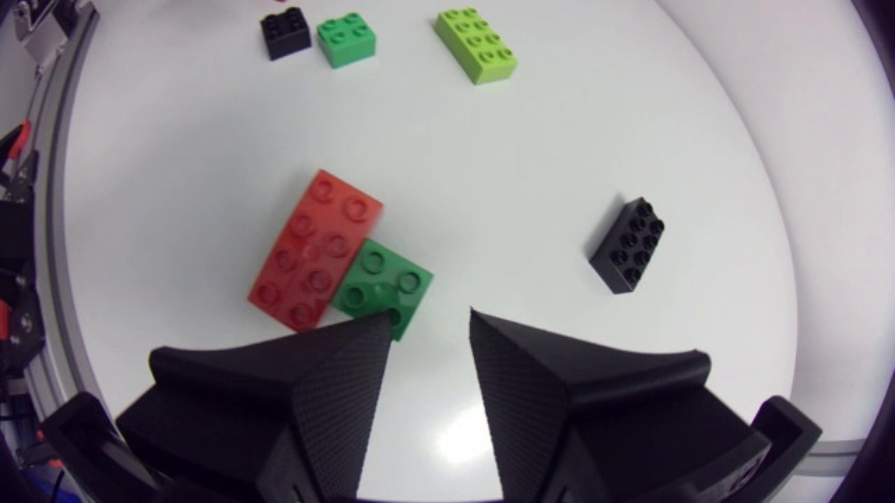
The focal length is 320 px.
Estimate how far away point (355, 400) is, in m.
0.073
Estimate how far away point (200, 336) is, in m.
0.132
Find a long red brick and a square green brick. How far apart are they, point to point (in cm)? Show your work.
Long red brick: pixel (315, 250), depth ≈ 11.8 cm
Square green brick: pixel (381, 285), depth ≈ 12.0 cm
Offset across the image ≈ 2.9 cm
Depth offset = 12.0 - 11.8 = 0.2 cm
Straight-line distance = √(offset across the image² + depth offset²) = √(2.9² + 0.2²) = 2.9 cm
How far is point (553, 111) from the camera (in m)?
0.212
